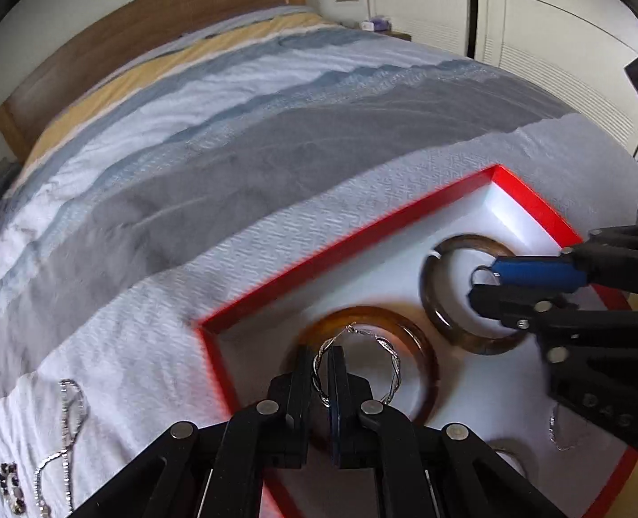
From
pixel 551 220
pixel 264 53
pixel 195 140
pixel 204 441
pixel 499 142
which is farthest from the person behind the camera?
pixel 264 53

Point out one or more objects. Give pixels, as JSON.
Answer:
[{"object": "amber bangle", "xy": [411, 335]}, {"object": "silver chain", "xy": [66, 407]}, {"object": "twisted silver hoop", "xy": [391, 367]}]

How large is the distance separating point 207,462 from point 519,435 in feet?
0.469

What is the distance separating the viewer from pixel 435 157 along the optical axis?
203 mm

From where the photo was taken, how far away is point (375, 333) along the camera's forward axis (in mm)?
133

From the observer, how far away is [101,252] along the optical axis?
19.1 centimetres

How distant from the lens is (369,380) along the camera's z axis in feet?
0.398

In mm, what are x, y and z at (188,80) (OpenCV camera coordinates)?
(-328, -463, 538)

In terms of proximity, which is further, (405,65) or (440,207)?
(405,65)

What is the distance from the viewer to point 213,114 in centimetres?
32.9

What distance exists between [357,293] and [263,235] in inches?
2.84

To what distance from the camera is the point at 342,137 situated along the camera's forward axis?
236mm

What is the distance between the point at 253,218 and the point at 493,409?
0.612 ft

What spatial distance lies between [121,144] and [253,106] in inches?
9.77

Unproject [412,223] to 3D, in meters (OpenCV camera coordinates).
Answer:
(0.050, -0.020, 0.143)

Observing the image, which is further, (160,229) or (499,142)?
(499,142)

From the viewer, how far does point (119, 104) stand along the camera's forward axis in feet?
2.068

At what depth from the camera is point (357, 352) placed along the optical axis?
0.130 m
